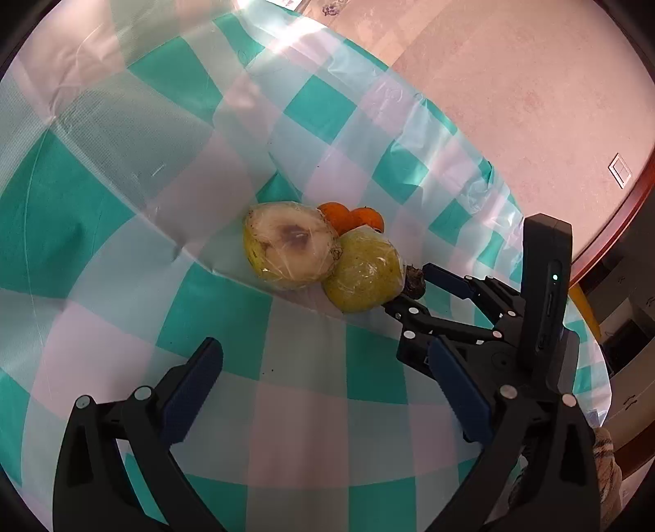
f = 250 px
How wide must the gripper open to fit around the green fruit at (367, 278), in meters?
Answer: 0.059 meters
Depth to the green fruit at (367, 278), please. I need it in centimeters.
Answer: 16.5 centimeters
